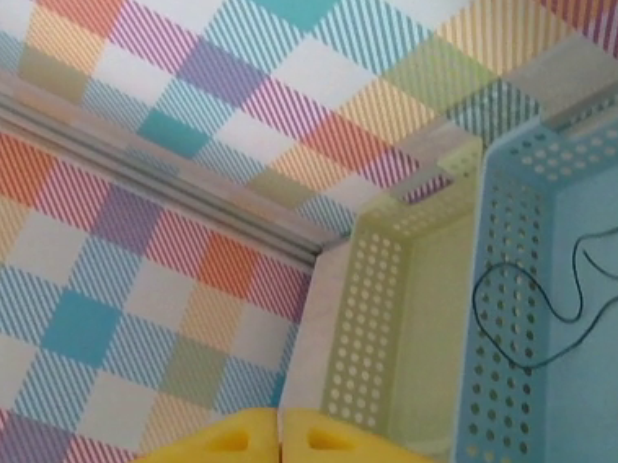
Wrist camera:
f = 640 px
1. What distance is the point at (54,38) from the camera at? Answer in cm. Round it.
I'd say 74cm.
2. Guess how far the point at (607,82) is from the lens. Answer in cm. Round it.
Maybe 48cm.
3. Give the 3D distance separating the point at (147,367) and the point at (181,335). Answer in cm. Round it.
Straight line: 7cm.
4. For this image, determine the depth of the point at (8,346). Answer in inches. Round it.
It's about 32in away.
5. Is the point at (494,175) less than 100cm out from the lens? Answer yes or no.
yes
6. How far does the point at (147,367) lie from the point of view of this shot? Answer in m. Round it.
Somewhere near 0.91m.
